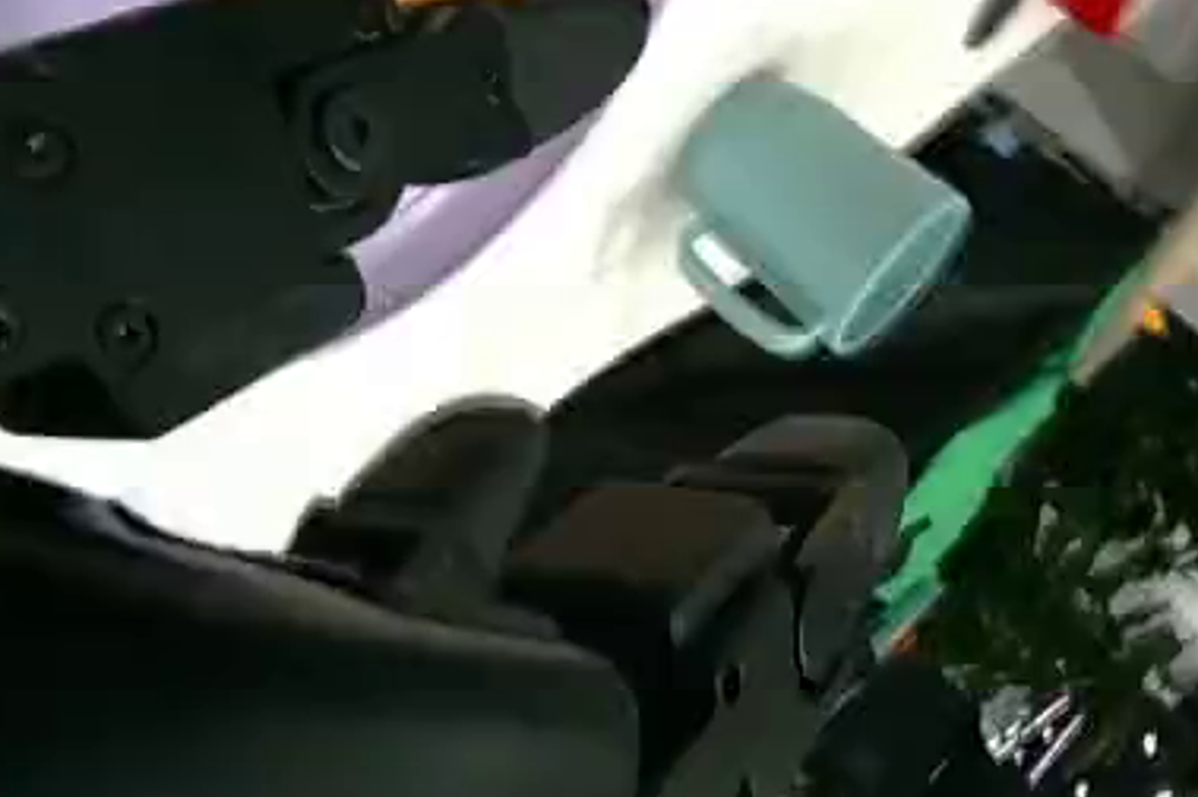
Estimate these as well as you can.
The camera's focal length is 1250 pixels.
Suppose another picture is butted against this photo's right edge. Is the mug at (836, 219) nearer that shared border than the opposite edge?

Yes.

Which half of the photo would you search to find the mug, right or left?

Right.

